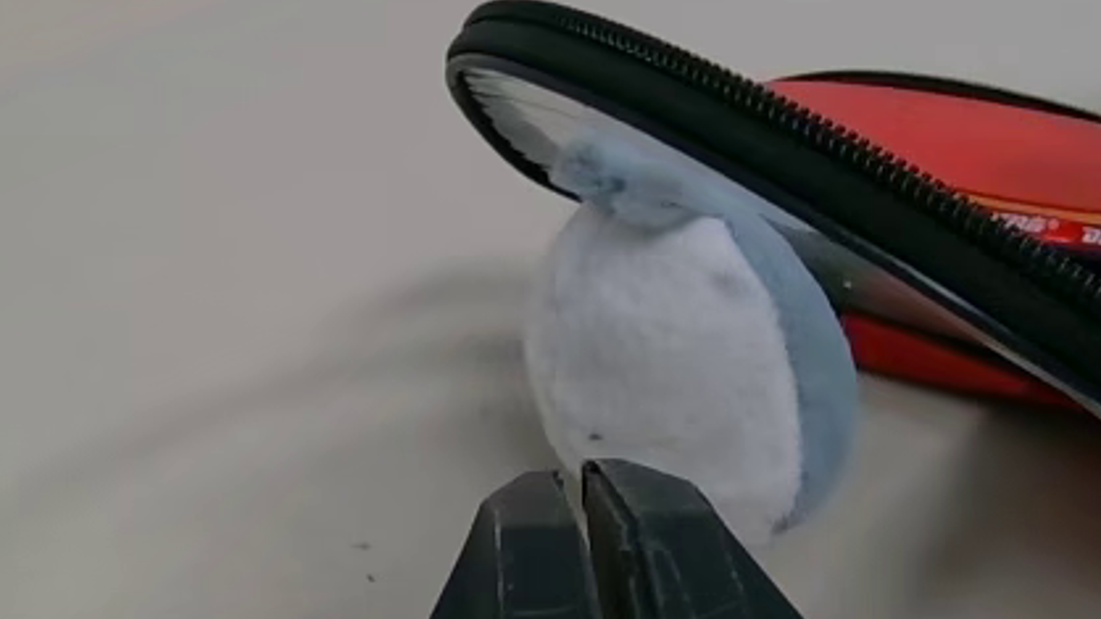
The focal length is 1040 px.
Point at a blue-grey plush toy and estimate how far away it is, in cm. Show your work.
Location: (686, 343)
Endpoints: (540, 275), (855, 408)
Apparent size = sqrt((855 - 540)**2 + (408 - 275)**2) = 342 px
Actual size ~ 5.3 cm
Distance from the camera = focal length * actual size / apparent size = 1040 * 5.3 / 342 = 16.1 cm
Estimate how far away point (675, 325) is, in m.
0.15
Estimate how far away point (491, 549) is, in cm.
7.7
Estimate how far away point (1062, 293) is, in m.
0.11
